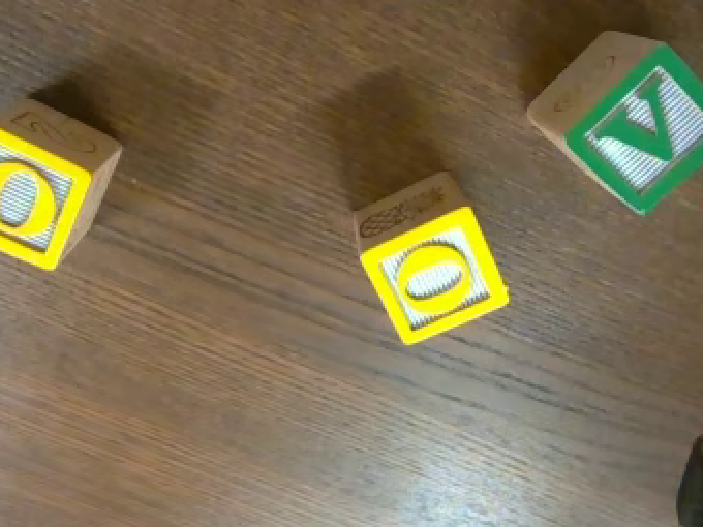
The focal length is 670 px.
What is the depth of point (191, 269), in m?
0.205
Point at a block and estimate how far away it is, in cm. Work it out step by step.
Location: (627, 110)
Edge pixels: (577, 61), (690, 176)
Apparent size = sqrt((690 - 577)^2 + (176 - 61)^2) = 161 px
Actual size: about 4.0 cm
Distance from the camera = focal length * actual size / apparent size = 670 * 4.0 / 161 = 16.6 cm
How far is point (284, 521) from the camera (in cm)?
24.3
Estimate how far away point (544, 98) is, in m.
0.178
